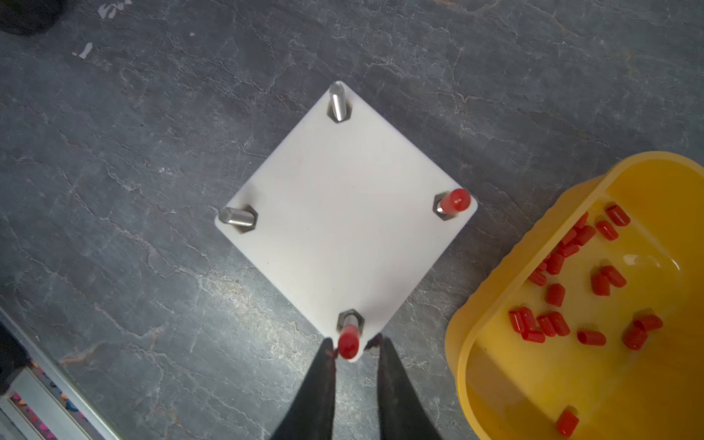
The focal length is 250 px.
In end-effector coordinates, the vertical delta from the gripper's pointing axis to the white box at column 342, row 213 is 2.7 centimeters up.
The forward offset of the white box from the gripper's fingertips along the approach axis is 6.0 centimeters.
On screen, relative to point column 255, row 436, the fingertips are higher.
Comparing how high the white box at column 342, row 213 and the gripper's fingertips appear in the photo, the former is higher.
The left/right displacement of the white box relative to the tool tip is 0.7 centimeters to the left.
